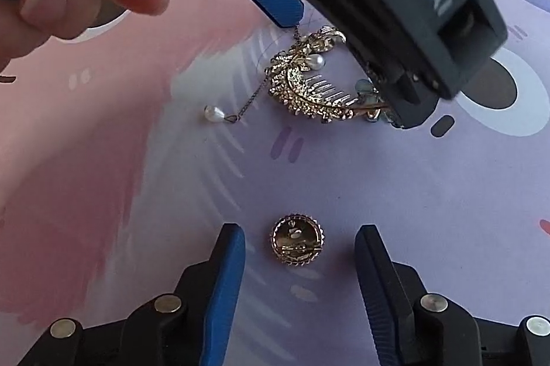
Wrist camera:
What's the depth to the small round gold brooch? Tell me briefly.
Around 12.9 centimetres.
Tell me how wide the small round gold brooch is. Tell me briefly.
2.0 centimetres wide.
